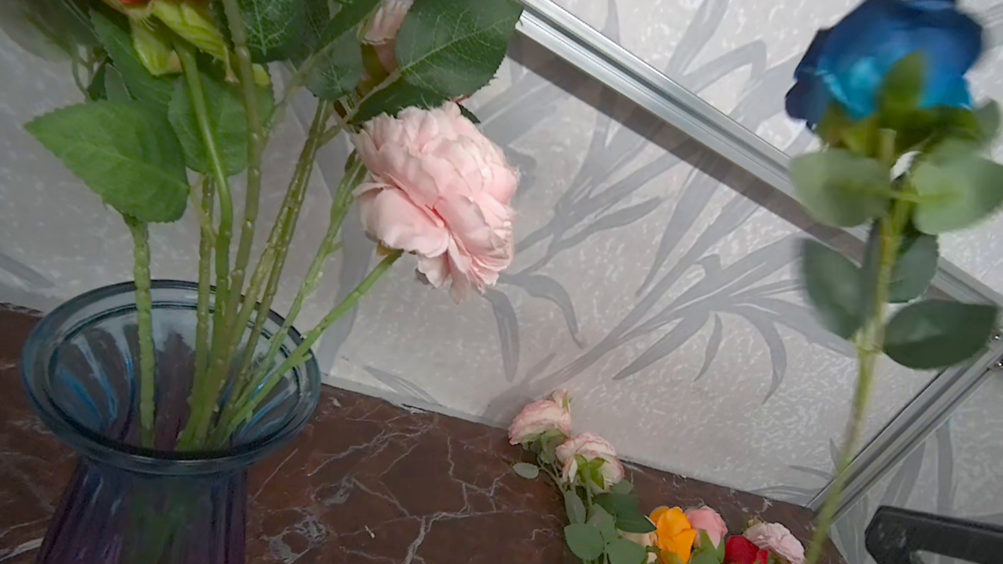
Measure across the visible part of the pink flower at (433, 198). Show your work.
Real size ≈ 5.6 cm
Edge pixels: (385, 247), (491, 142)
Apparent size = sqrt((491 - 385)^2 + (247 - 142)^2) = 149 px
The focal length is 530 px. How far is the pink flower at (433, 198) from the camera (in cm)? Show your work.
Depth = focal length * real size / apparent size = 530 * 5.6 / 149 = 19.9 cm
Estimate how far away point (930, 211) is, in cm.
18.2
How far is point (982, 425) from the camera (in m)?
0.737
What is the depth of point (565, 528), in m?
0.528
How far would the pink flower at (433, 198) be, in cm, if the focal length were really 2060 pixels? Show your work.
Depth = focal length * real size / apparent size = 2060 * 5.6 / 149 = 77.4 cm
